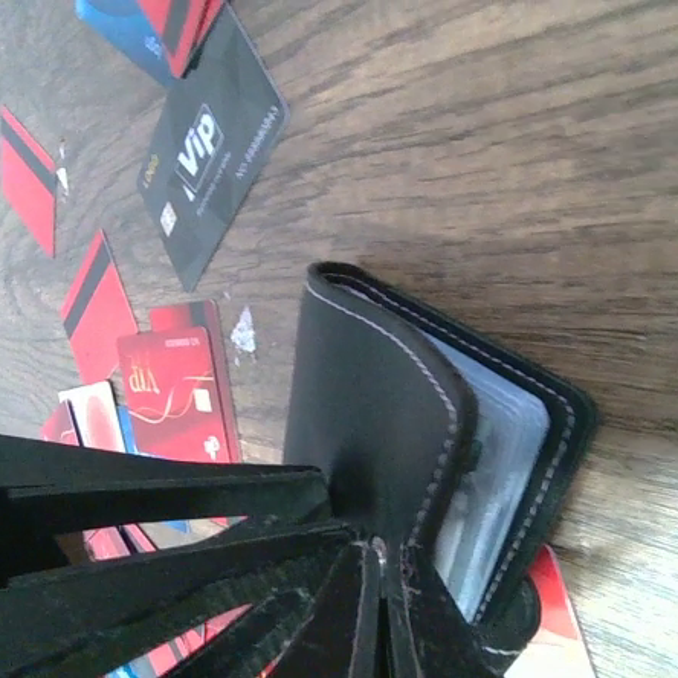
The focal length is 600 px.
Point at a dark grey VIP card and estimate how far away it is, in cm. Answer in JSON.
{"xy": [225, 115], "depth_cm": 18.1}
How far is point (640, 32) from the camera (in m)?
0.095
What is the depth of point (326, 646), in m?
0.063
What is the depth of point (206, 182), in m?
0.194
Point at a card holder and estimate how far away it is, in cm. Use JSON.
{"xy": [391, 419], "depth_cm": 11.6}
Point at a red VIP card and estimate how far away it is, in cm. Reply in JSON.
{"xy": [95, 312], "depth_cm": 28.9}
